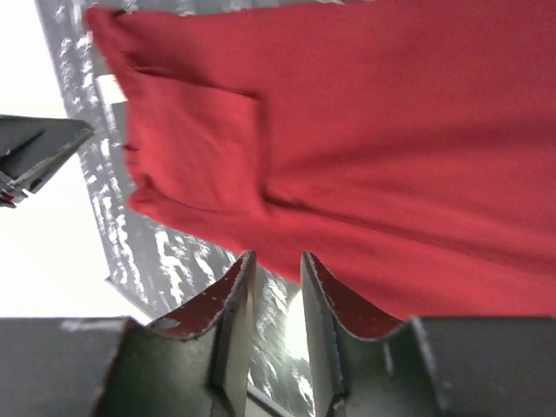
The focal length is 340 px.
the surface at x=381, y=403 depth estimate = 4.5 centimetres
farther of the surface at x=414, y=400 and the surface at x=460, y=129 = The surface at x=460, y=129
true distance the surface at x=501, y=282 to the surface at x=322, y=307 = 19.2 centimetres
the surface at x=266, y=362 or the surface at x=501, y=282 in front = The surface at x=501, y=282
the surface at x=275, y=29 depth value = 25.3 centimetres
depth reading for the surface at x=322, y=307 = 8.4 centimetres
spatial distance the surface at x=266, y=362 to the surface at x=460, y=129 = 37.1 centimetres
